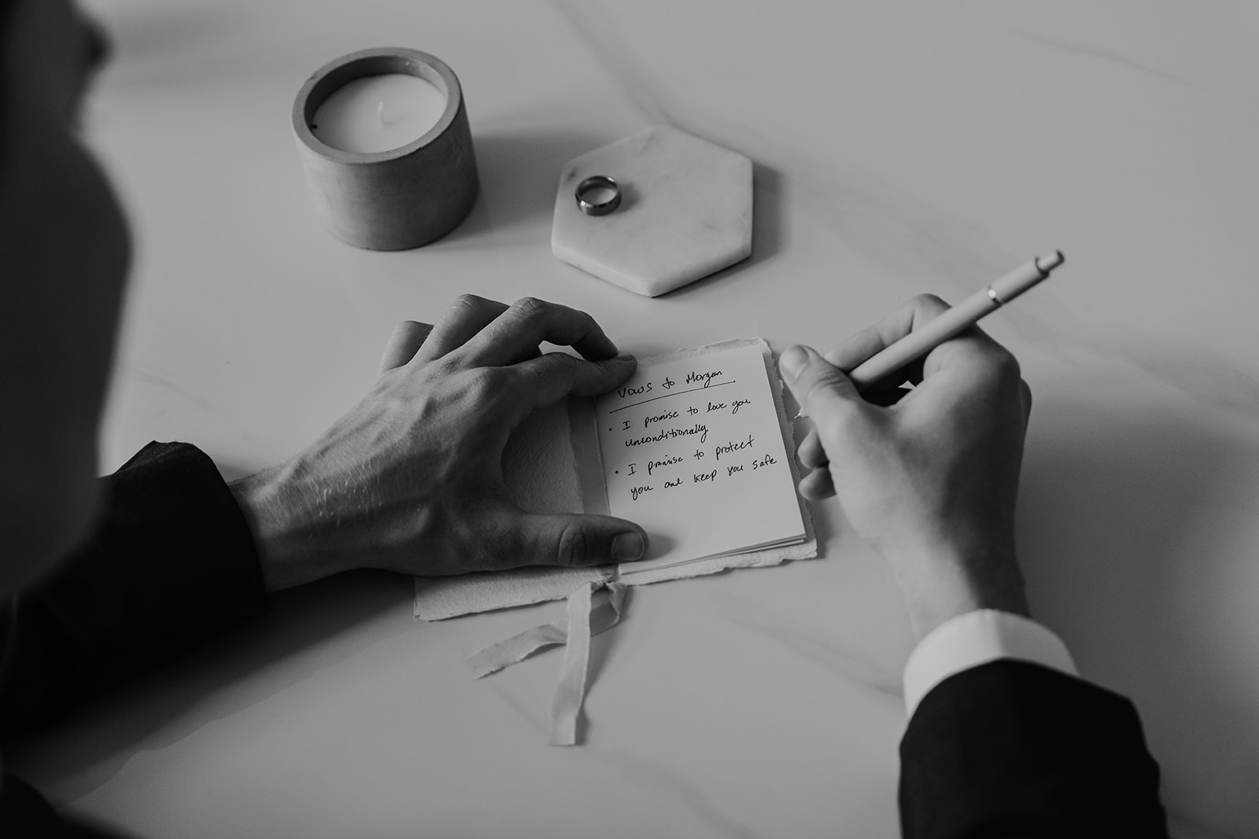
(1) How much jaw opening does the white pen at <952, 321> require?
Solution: About 1.0 centimeters.
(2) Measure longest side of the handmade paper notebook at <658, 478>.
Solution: About 18.4 centimeters.
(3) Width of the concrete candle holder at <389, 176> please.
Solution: About 8.2 centimeters.
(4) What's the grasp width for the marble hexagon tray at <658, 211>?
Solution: About 10.2 centimeters.
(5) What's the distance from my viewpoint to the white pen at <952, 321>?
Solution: About 76.2 centimeters.
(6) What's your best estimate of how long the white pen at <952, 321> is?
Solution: About 13.1 centimeters.
